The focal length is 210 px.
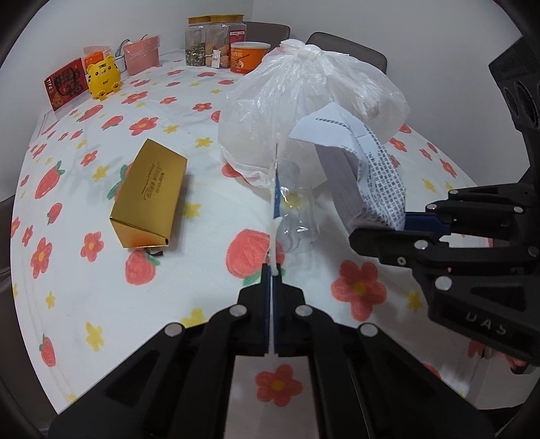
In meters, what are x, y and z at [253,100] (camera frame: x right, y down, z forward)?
(-0.015, -0.102, 0.158)

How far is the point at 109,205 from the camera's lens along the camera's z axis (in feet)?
0.591

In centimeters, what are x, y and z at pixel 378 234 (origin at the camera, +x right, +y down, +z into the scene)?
(5.8, 0.8, 10.1)

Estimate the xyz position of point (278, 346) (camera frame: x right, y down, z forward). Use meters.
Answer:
(0.003, 0.047, 0.067)

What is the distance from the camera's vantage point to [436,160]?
0.321 meters

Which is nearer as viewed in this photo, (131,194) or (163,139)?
(131,194)

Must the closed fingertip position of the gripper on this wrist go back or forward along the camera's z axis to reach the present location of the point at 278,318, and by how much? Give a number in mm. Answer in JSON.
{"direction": "back", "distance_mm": 52}

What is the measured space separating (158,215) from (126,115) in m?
0.308

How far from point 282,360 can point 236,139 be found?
0.191m

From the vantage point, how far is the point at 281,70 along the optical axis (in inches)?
5.66

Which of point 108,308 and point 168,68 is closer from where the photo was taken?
point 108,308

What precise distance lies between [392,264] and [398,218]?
0.025 metres

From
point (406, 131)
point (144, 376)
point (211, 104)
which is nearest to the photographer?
point (144, 376)

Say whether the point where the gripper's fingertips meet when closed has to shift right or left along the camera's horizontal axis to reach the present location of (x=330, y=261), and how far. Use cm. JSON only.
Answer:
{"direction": "right", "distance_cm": 5.3}

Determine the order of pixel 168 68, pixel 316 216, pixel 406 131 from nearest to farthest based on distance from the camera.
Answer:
pixel 316 216 < pixel 406 131 < pixel 168 68

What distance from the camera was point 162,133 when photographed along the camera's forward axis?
256mm

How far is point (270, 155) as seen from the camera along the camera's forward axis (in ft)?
0.566

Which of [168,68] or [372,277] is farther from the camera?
[168,68]

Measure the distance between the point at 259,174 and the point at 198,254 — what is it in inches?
3.60

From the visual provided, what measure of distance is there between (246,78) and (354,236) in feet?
0.553

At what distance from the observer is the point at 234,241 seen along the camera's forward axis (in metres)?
0.177

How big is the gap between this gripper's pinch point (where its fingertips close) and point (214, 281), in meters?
0.053

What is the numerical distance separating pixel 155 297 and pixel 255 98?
0.185 m

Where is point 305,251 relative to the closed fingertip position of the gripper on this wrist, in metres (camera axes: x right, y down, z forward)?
(0.030, -0.006, 0.048)

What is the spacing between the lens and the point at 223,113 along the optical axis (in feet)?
0.611

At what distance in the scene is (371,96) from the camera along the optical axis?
13.5cm

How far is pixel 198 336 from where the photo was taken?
0.069 metres
